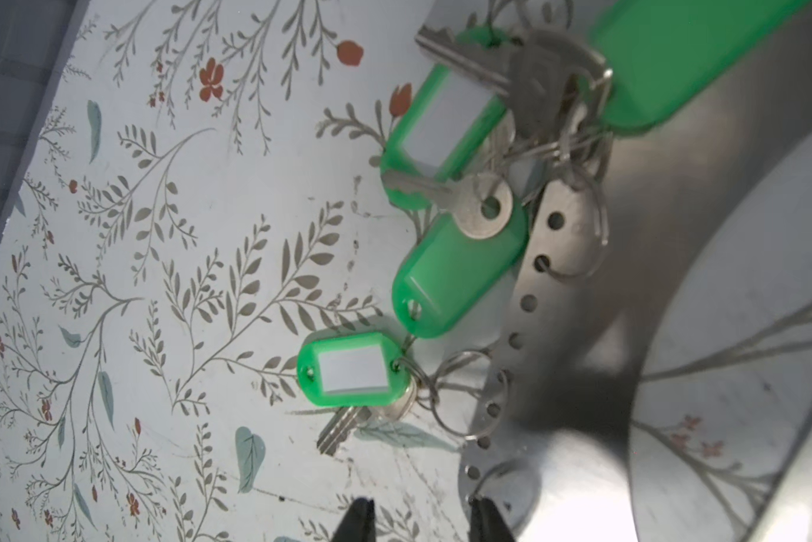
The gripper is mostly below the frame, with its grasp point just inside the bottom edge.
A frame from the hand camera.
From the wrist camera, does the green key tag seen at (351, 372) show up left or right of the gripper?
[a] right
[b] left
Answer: [b] left
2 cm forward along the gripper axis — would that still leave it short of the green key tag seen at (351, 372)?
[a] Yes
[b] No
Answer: [a] Yes
